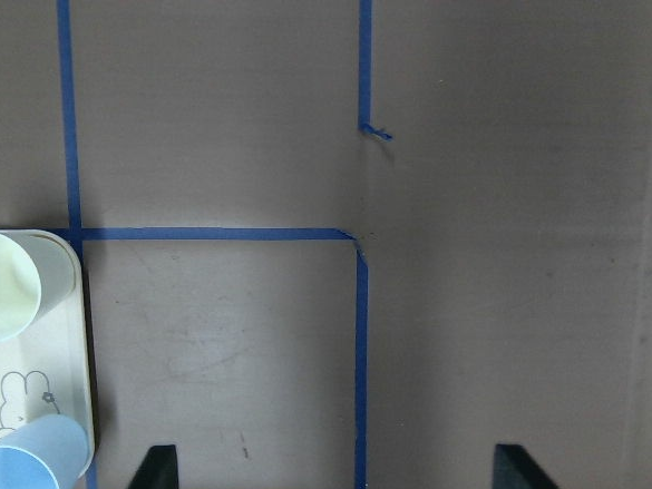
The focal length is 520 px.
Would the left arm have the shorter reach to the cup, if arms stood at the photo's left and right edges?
yes
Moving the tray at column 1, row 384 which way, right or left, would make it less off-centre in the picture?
right
